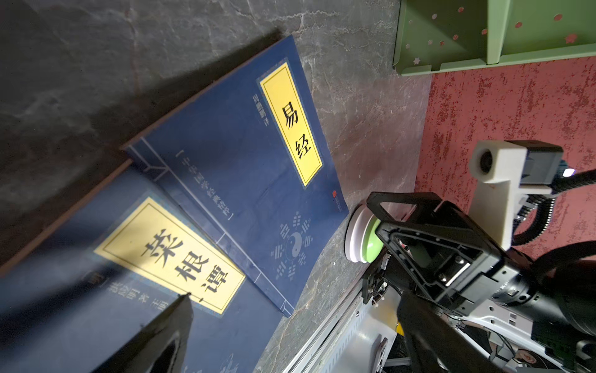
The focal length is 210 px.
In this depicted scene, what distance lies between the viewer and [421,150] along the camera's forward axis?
0.655m

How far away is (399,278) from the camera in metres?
0.431

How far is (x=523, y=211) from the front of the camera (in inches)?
7.35

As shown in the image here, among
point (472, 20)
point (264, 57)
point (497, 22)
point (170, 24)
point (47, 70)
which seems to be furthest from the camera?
point (472, 20)

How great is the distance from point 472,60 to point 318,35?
0.724 ft

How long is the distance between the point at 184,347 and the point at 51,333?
0.183 ft

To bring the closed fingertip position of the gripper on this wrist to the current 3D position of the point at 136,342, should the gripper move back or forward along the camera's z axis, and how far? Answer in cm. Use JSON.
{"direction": "back", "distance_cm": 2.7}

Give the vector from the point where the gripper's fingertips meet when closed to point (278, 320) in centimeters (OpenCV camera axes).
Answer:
(-1.7, 7.4, 11.1)

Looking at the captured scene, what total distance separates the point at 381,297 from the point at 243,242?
0.506 metres

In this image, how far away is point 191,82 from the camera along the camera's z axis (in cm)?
12.0

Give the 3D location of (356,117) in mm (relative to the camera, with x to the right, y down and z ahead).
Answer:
(80, -83, 274)

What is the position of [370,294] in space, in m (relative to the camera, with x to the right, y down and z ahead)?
(0.153, 0.210, 0.430)

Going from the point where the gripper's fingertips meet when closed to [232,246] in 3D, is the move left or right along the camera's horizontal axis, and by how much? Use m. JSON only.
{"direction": "left", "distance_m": 0.044}

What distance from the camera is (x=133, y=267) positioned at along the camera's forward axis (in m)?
0.106

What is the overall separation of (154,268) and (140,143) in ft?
0.208

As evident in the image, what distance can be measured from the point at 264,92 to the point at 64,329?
153 millimetres

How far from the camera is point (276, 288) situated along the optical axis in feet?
0.607

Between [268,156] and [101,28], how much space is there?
10.2 cm

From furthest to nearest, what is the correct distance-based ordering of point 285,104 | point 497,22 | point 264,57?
point 497,22
point 285,104
point 264,57

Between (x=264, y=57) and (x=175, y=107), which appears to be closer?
(x=175, y=107)

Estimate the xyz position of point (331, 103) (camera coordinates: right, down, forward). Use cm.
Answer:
(3.9, -8.2, 22.7)

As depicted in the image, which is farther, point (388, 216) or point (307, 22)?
point (388, 216)

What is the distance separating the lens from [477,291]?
178 millimetres

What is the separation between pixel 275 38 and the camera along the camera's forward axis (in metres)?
0.158

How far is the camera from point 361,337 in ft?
1.545

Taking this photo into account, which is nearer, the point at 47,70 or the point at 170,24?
the point at 47,70

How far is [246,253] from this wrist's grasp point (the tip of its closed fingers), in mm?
69
